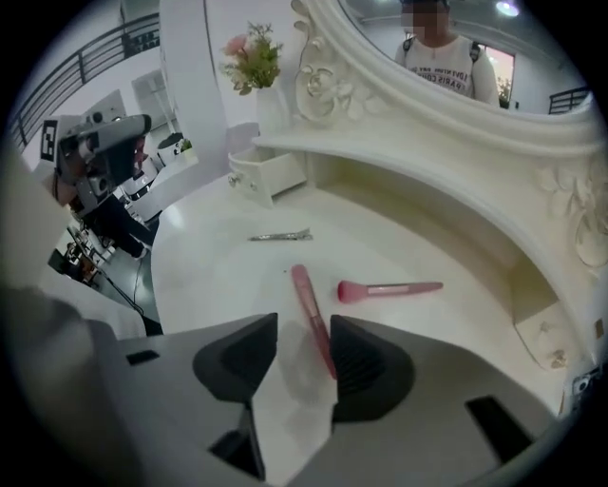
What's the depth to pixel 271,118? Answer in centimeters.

The camera is 29.7 cm from pixel 271,118.

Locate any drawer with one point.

270,173

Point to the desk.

205,275

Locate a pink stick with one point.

306,297

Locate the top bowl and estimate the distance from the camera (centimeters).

I can't spot any top bowl.

